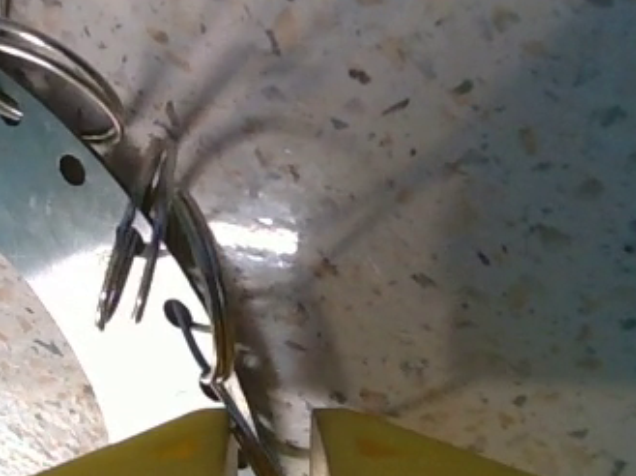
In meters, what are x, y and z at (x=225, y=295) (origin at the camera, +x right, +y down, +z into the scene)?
(-0.012, 0.007, 0.098)

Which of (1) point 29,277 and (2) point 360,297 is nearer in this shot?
(2) point 360,297

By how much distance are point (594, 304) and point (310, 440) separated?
0.043 meters

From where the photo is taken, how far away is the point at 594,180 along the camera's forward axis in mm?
74

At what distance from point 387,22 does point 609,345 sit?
40mm

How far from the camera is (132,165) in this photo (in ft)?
0.310

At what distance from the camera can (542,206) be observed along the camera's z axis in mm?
77

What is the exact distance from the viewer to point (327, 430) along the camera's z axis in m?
0.085

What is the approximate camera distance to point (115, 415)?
0.387 ft

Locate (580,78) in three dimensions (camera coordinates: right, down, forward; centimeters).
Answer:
(2.4, -1.5, 7.0)

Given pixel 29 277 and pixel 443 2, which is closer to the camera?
pixel 443 2

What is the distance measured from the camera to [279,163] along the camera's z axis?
0.086 metres

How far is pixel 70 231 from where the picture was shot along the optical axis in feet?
0.342

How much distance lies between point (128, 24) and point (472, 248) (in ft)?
0.152

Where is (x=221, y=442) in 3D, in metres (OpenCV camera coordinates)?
(-0.011, 0.022, 0.083)

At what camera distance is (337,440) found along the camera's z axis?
0.270ft

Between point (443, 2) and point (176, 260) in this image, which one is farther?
point (176, 260)

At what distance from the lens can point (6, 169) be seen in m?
0.103
